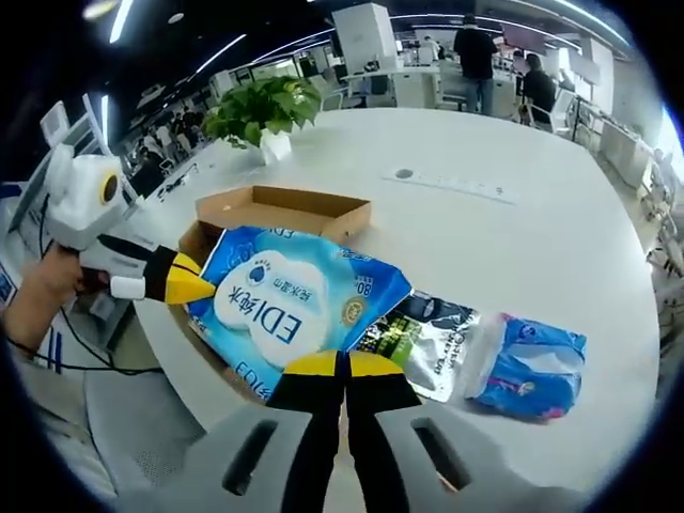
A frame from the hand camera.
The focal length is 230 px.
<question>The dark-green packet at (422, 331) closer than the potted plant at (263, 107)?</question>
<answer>yes</answer>
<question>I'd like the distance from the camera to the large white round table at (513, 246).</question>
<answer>28.1 cm</answer>
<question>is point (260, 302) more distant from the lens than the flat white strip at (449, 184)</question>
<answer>no</answer>
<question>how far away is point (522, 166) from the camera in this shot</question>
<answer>40.7 cm</answer>
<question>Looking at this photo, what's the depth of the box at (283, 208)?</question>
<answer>44.4 cm</answer>
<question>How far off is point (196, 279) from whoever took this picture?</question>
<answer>16.1 cm</answer>
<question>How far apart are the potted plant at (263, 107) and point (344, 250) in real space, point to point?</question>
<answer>60.0 cm</answer>
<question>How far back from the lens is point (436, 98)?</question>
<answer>241.1 cm</answer>
